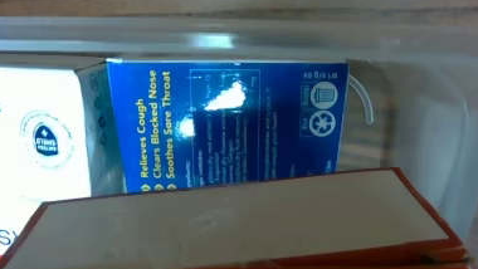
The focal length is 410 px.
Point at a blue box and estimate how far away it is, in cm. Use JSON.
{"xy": [227, 123], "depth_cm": 13.8}
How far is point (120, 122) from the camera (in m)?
0.143
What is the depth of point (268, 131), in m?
0.138
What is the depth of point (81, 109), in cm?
13.9
